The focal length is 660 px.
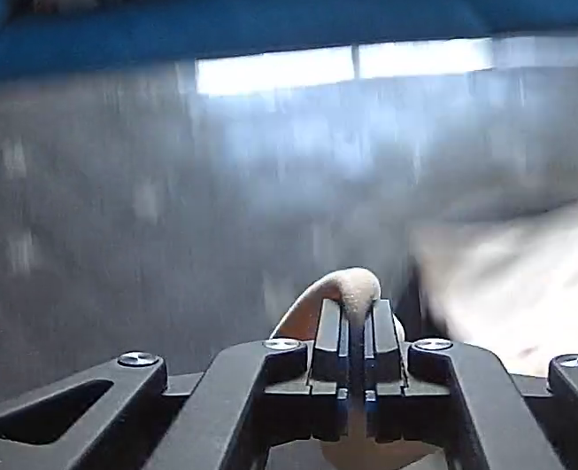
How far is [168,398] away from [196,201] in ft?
1.27

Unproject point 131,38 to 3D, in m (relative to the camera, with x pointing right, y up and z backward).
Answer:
(-0.347, 0.415, -1.356)

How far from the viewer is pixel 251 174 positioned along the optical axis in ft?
1.64

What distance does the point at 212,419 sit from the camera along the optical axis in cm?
8.4

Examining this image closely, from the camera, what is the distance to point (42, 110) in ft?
1.92

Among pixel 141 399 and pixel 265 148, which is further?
pixel 265 148

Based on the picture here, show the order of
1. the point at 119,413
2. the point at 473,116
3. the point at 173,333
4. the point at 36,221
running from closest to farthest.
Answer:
the point at 119,413 < the point at 173,333 < the point at 36,221 < the point at 473,116

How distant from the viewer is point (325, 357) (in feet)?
0.36

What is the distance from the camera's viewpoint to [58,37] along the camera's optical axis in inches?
54.52

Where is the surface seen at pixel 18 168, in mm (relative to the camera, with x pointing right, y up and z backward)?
(-228, 50, -520)

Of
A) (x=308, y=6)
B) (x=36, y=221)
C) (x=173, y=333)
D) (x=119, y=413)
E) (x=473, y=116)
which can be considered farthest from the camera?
(x=308, y=6)

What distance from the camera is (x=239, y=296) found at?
41.1 cm

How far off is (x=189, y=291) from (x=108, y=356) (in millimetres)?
69

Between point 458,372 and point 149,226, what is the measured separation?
0.39 m

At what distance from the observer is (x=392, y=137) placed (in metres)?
0.52

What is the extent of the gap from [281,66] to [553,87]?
25.7cm

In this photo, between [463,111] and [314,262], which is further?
[463,111]

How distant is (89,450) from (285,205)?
0.40m

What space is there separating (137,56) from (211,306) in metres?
1.02

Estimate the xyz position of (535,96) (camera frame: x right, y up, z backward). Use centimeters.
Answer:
(22.0, 12.2, -55.3)

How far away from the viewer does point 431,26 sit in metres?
1.34

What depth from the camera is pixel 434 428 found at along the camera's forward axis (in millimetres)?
101

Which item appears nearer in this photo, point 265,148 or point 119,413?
point 119,413
